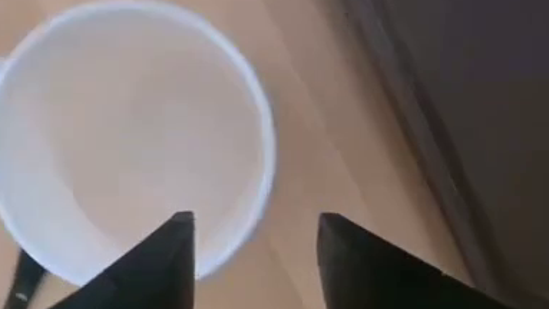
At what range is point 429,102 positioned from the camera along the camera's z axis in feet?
0.719

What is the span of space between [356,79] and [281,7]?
4.7 centimetres

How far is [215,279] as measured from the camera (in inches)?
8.92

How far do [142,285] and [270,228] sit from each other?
16.1 centimetres

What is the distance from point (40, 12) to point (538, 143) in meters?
0.236

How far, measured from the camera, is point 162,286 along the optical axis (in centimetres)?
6.6

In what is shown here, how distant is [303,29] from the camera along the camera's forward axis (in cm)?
21.5

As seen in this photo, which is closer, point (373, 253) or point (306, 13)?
point (373, 253)

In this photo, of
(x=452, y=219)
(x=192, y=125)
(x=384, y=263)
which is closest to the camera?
(x=384, y=263)

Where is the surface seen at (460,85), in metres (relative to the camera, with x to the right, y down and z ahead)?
(0.081, -0.031, 0.218)

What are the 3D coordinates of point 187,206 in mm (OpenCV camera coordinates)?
(-41, 24, 211)

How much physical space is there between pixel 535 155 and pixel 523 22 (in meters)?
0.058

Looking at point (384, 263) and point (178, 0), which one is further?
point (178, 0)

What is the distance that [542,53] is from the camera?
0.218 m

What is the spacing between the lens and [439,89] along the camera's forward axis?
0.713 ft

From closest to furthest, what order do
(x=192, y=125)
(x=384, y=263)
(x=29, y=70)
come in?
(x=384, y=263), (x=29, y=70), (x=192, y=125)

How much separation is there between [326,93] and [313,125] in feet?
0.051

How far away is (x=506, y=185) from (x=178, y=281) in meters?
0.189

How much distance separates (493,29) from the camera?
216 mm

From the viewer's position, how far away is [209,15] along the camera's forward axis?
213 millimetres

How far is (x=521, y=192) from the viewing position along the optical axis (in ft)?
0.734

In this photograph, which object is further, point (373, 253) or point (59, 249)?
point (59, 249)

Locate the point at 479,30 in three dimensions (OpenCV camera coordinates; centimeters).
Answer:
(8.8, -5.4, 21.6)
